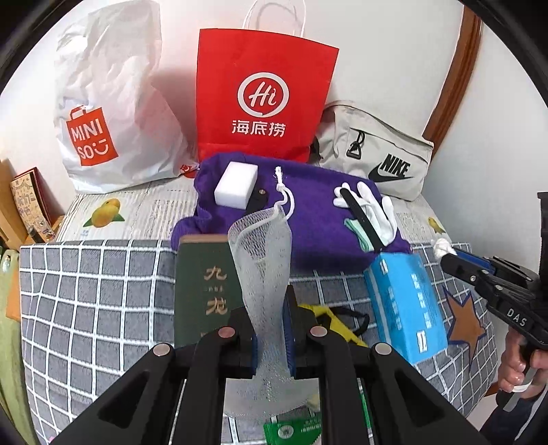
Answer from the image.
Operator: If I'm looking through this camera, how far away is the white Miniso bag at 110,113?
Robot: Roughly 181 millimeters.
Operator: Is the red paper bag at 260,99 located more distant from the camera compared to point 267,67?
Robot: Yes.
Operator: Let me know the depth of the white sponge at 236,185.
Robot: Roughly 313 millimeters.
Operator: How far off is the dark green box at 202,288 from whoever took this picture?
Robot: Roughly 180 millimeters.
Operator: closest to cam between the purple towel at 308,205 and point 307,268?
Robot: Point 307,268.
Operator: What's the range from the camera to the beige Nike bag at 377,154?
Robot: Roughly 384 millimeters.
